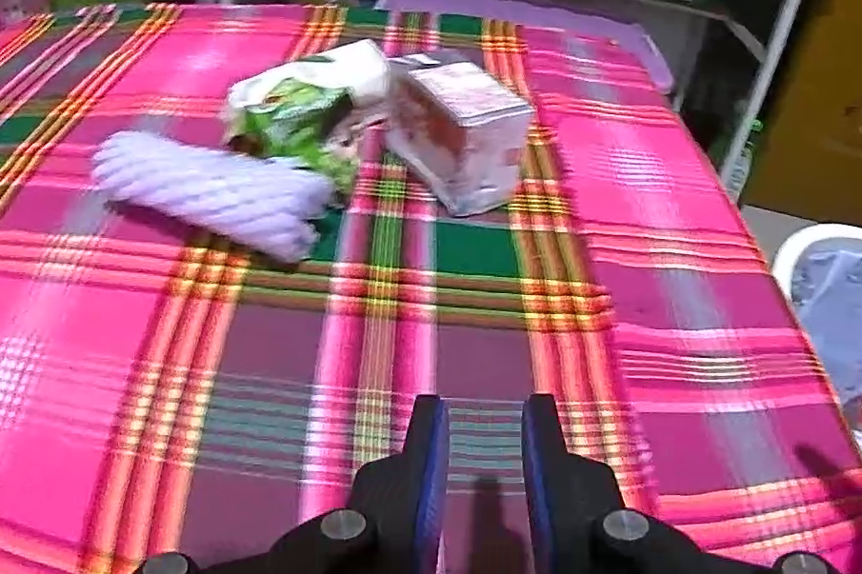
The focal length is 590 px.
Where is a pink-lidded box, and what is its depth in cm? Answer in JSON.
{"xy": [457, 128], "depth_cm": 23.7}
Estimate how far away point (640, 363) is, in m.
0.21
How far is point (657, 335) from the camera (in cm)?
22.9
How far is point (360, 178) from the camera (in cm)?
27.7
